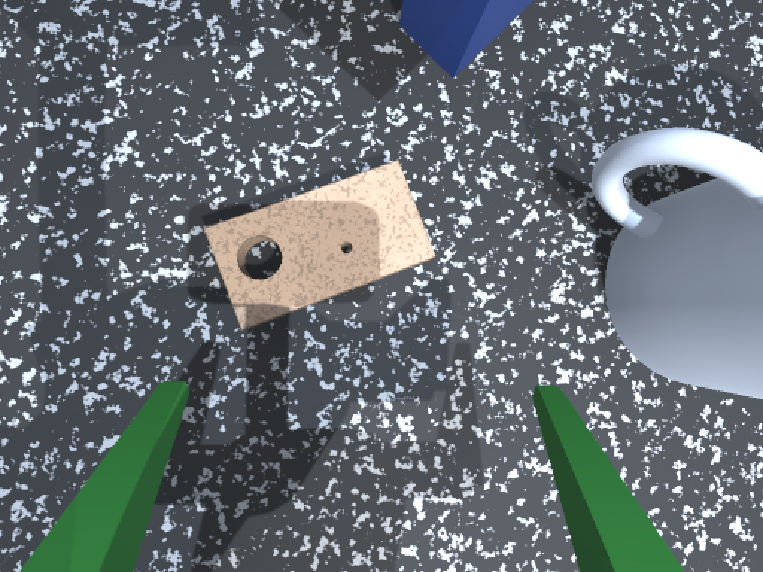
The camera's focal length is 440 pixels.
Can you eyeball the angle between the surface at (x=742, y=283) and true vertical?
~0 degrees.

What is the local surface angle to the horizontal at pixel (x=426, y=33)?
~90 degrees.

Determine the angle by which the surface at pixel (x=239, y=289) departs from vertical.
~90 degrees.

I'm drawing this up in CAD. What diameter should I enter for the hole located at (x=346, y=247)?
~4 mm.

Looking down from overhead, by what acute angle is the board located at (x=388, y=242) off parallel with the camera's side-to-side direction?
~21 degrees.

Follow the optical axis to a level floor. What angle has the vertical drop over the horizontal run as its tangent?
~84 degrees.

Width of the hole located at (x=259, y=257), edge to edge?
~16 mm.

